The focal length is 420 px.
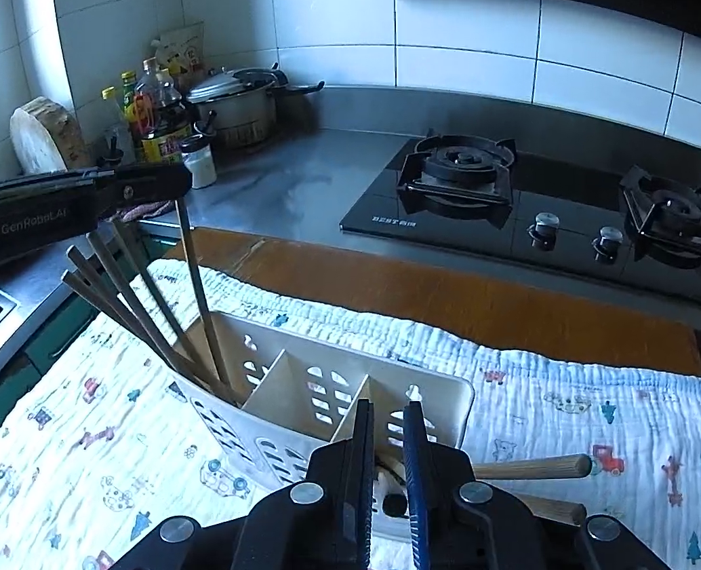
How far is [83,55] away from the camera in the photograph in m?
0.757

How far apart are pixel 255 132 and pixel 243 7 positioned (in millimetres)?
389

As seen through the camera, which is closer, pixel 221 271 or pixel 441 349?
pixel 441 349

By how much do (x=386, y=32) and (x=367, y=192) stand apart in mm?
450

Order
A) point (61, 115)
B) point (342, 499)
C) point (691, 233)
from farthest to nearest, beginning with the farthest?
point (61, 115) → point (691, 233) → point (342, 499)

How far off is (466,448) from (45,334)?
0.719 meters

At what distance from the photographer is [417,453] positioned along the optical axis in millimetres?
94

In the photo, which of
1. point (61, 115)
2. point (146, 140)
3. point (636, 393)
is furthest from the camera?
point (146, 140)

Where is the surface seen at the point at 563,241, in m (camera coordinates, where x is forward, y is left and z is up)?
(0.602, -0.337, 0.074)

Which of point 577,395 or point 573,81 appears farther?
point 573,81

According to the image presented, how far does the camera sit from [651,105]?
694 millimetres

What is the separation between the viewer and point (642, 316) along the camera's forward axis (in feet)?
1.474

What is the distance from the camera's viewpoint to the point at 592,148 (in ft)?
2.624

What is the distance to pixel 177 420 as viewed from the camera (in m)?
0.385

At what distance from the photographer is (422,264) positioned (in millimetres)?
559

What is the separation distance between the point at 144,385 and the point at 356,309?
0.869 feet

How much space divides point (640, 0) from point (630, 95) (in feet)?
0.775

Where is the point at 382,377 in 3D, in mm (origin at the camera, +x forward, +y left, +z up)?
(252, -19, -57)

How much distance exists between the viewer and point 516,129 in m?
0.859

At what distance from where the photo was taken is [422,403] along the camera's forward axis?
0.809ft

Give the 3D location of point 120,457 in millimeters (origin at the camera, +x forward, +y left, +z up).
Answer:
(350, 236, -168)

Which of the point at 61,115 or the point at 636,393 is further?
the point at 61,115

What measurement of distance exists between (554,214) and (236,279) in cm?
53.4
